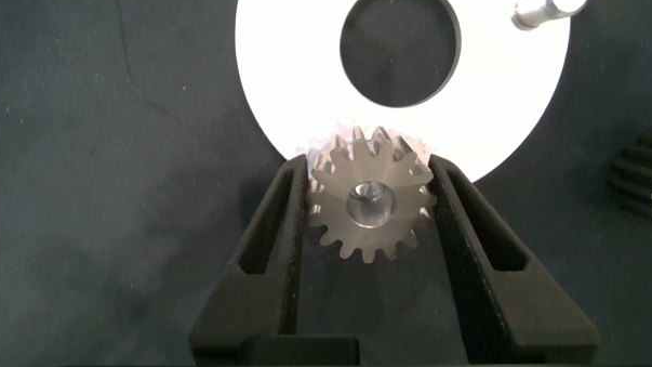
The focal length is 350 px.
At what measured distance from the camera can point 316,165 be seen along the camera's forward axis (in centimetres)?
11.1

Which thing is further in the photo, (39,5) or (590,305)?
(590,305)

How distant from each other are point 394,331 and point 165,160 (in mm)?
151

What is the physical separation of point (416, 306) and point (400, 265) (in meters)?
0.027

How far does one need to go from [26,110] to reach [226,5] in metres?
0.109

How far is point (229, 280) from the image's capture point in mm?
74

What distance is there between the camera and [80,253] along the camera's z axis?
190mm

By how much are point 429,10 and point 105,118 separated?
0.155 metres

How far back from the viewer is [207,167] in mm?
172

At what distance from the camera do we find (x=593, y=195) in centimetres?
16.6

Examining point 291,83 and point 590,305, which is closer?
point 291,83

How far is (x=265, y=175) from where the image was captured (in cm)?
17.1

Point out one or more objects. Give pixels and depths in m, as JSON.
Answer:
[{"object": "gear", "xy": [370, 207], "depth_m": 0.115}]

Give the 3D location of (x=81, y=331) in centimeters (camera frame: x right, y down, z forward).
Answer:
(-14.1, 8.5, 20.5)

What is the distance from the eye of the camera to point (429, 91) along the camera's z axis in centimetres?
15.4

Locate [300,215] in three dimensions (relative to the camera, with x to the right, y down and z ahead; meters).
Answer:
(-0.007, 0.009, 0.094)

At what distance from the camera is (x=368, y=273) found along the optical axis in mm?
185

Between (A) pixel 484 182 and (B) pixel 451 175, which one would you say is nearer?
(B) pixel 451 175
